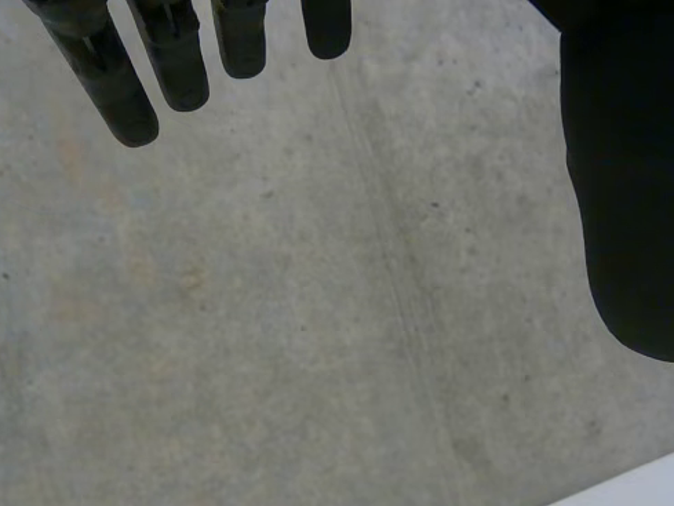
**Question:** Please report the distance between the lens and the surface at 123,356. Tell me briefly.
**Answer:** 62.4cm.

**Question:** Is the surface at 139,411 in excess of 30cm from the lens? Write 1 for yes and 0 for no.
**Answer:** 1

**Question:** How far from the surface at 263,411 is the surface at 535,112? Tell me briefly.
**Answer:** My estimate is 54.8cm.

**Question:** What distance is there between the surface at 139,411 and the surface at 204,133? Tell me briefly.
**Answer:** 34.0cm or so.

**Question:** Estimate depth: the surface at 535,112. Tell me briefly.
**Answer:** 76.2cm.

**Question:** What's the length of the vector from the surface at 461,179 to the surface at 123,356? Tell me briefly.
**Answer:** I'd say 47.9cm.

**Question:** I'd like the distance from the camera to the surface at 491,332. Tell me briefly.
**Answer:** Estimated at 71.3cm.

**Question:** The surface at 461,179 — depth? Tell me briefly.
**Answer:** The surface at 461,179 sits about 72.9cm away.

